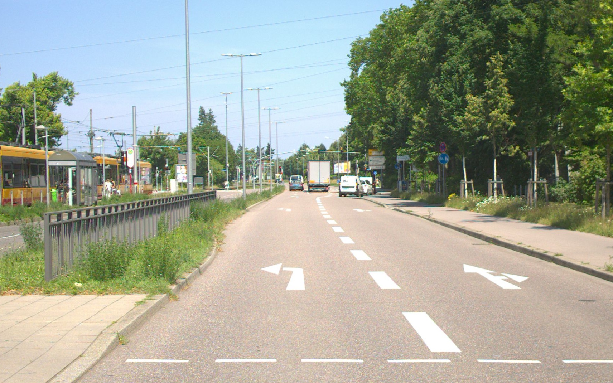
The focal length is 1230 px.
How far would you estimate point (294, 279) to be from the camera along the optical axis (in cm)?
1812

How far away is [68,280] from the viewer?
15.3m

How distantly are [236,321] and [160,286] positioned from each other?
2.51m

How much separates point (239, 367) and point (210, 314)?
3.80 meters

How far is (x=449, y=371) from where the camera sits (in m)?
9.53

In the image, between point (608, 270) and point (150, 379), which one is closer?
point (150, 379)

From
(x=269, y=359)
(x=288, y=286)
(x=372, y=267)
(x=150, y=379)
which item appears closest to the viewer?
(x=150, y=379)

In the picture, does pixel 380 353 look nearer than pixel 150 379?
No

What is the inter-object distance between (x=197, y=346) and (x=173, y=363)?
3.29 feet

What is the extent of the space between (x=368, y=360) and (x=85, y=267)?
277 inches

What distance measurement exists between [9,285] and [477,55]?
4629cm

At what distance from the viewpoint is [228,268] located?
20.1 metres

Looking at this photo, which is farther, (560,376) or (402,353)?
(402,353)

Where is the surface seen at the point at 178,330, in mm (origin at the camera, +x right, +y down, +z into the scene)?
(-1255, 1356, 12069)

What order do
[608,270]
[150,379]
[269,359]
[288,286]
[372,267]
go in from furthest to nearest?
[372,267], [608,270], [288,286], [269,359], [150,379]

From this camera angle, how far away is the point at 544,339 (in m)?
11.4

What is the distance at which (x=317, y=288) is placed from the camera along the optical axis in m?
16.6

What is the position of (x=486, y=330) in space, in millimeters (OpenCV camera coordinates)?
(1755, 1354, 11980)

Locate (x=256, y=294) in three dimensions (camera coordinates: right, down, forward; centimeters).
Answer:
(-64, 131, 1571)

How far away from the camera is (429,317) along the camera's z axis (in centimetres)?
1311

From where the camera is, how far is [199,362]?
9966mm

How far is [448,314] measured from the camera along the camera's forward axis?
1348 centimetres

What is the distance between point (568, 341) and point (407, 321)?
2.05 meters
